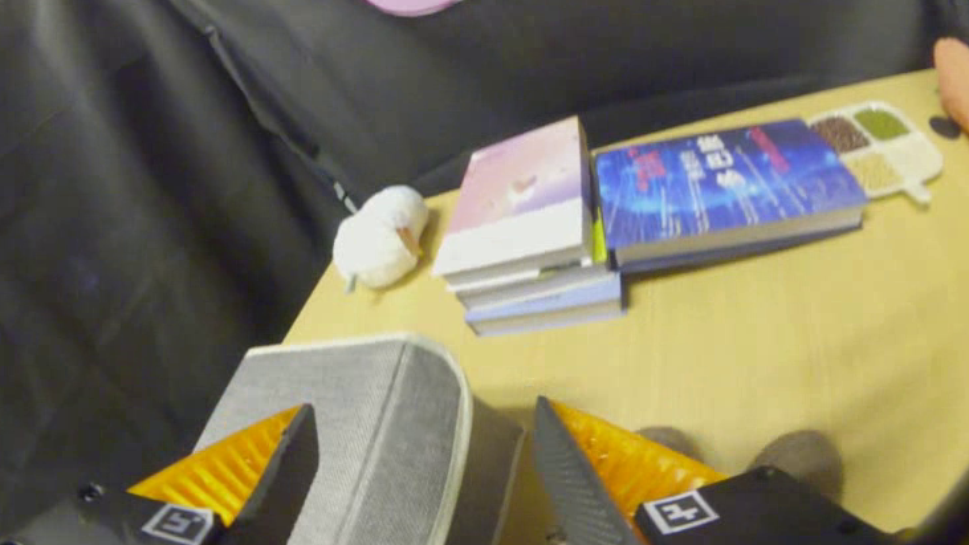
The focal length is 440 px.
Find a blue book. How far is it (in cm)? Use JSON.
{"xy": [715, 196], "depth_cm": 35.1}
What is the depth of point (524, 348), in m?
0.439
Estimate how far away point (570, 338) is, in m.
0.409
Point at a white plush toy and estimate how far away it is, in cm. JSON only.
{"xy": [379, 249], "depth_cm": 62.5}
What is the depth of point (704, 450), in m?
0.252
